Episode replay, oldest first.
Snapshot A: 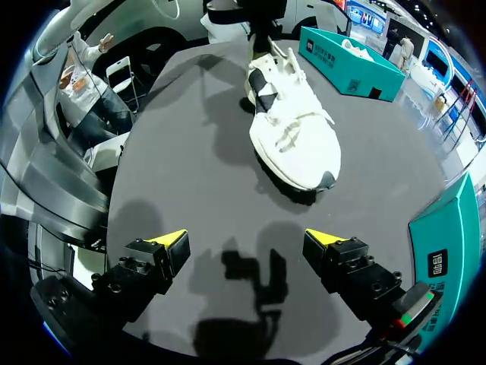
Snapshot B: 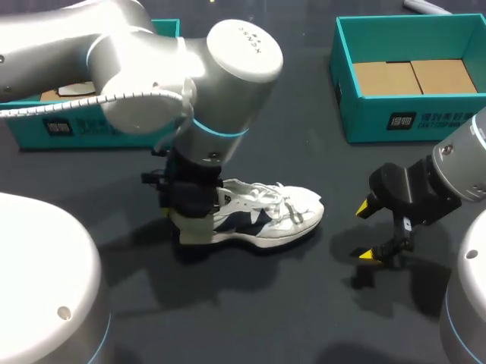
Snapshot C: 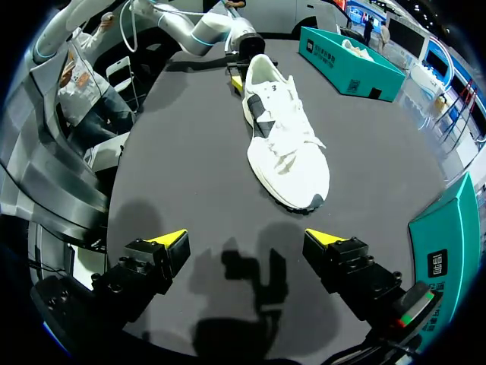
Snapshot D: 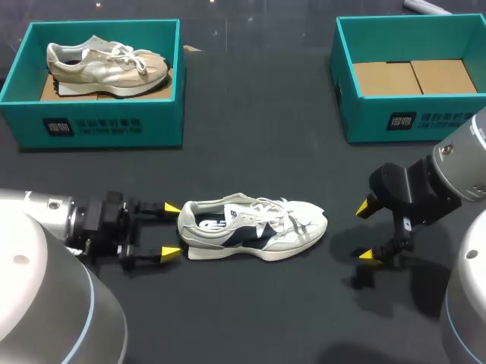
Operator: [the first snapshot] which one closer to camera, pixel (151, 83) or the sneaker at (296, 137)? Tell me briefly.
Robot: Between pixel (151, 83) and the sneaker at (296, 137), the lens is nearest to the sneaker at (296, 137).
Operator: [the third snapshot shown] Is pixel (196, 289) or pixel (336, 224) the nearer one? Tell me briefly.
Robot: Pixel (196, 289) and pixel (336, 224) differ in depth, and the closer of them is pixel (196, 289).
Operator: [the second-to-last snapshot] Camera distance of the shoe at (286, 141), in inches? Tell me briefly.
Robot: The camera is separated from the shoe at (286, 141) by 8 in.
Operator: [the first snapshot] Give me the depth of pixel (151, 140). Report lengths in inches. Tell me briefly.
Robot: The range from the camera to pixel (151, 140) is 13 in.
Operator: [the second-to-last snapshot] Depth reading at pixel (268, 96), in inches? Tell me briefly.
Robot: The z-distance from the camera to pixel (268, 96) is 9 in.
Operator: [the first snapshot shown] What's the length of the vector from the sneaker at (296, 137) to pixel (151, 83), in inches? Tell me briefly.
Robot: A straight line from the sneaker at (296, 137) to pixel (151, 83) would be 108 in long.
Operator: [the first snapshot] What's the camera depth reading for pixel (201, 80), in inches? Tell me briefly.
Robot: Relative to the camera, pixel (201, 80) sits at a depth of 17 in.
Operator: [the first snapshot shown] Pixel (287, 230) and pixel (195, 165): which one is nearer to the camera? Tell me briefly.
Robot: Comparing pixel (287, 230) and pixel (195, 165), the smaller distance from the camera belongs to pixel (287, 230).
